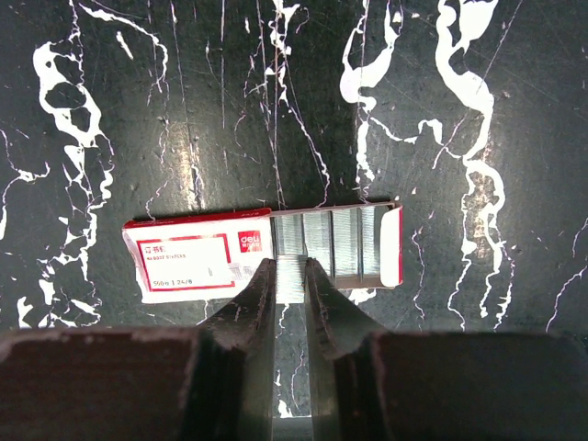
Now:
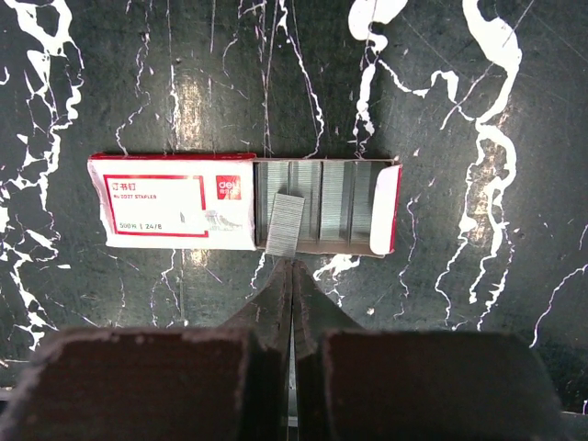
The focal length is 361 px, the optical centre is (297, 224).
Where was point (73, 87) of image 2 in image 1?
[106, 172]
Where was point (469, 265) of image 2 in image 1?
[475, 283]
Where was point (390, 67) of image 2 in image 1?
[381, 122]
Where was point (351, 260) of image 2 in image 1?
[368, 292]
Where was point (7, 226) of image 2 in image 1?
[53, 298]
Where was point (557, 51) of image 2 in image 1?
[523, 92]
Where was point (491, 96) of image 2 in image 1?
[472, 135]
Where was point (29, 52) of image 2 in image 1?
[66, 147]
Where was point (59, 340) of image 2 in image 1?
on the gripper
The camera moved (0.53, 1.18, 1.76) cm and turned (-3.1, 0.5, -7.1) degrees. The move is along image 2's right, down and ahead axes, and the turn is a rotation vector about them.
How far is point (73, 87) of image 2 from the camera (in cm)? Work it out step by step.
Match in image 1: (106, 172)
Lens distortion: small
Corrected for the turn = (106, 172) rotated by (3.1, -0.5, 7.1) degrees = (109, 128)
Disparity in y = 128 - 87 = 41 px
Pixels from centre = 128 - 224 = -96 px
Depth = (focal length × move down - pixels from centre × move ahead) / disparity = (361 × 1.18 - (-96) × 1.76) / 41 = (425.98 - (-168.96)) / 41 = 594.94 / 41 = 14.5 cm
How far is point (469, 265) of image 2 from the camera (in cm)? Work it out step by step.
Match in image 1: (475, 283)
Lens distortion: small
Corrected for the turn = (475, 283) rotated by (3.1, -0.5, 7.1) degrees = (462, 284)
Disparity in y = 284 - 265 = 19 px
Pixels from centre = 284 - 224 = 60 px
Depth = (focal length × move down - pixels from centre × move ahead) / disparity = (361 × 1.18 - 60 × 1.76) / 19 = (425.98 - 105.6) / 19 = 320.38 / 19 = 16.9 cm
